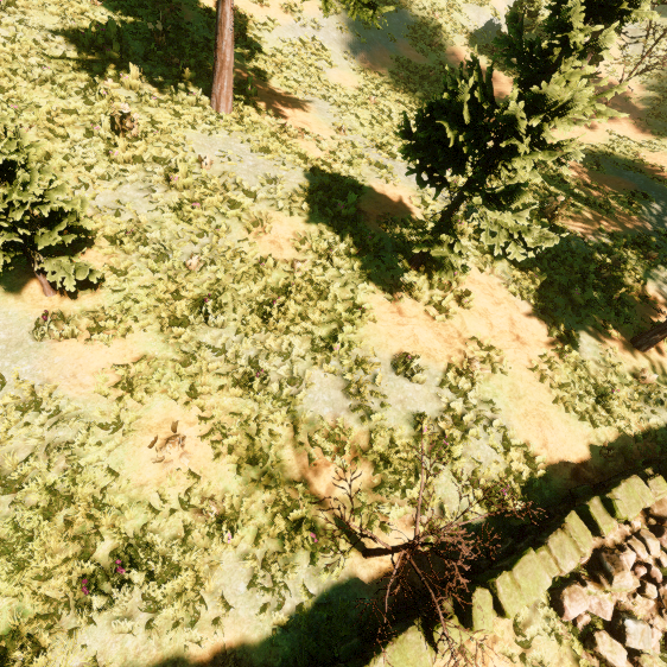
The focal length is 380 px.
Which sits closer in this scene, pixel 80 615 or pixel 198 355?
pixel 80 615

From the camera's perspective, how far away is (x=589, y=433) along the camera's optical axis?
7.91m

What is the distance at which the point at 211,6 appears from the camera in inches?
549

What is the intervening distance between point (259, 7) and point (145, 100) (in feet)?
30.1

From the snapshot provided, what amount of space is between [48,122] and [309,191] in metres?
6.24

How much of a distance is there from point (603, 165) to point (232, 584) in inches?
818

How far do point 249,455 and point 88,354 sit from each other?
3203mm

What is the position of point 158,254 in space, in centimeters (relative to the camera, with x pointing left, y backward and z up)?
(357, -763, 162)

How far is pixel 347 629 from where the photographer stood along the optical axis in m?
5.41

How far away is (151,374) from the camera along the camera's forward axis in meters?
6.47

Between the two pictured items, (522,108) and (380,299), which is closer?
(522,108)

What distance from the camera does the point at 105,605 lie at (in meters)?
4.87

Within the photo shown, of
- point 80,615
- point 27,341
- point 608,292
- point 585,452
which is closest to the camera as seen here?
point 80,615

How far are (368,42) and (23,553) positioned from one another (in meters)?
22.2

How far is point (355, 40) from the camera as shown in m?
17.4

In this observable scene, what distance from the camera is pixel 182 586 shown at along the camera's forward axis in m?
5.17

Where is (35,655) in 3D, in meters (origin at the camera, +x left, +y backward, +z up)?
(3.41, -4.44, -3.66)

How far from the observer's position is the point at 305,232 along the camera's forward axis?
896 centimetres

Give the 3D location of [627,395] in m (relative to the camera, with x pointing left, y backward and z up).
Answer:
(-6.65, -8.75, -1.39)

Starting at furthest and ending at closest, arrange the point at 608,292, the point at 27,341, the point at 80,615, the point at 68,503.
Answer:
the point at 608,292
the point at 27,341
the point at 68,503
the point at 80,615

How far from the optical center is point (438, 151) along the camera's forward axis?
20.6ft

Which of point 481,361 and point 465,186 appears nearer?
point 465,186

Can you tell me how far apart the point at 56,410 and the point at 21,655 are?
2.93 meters
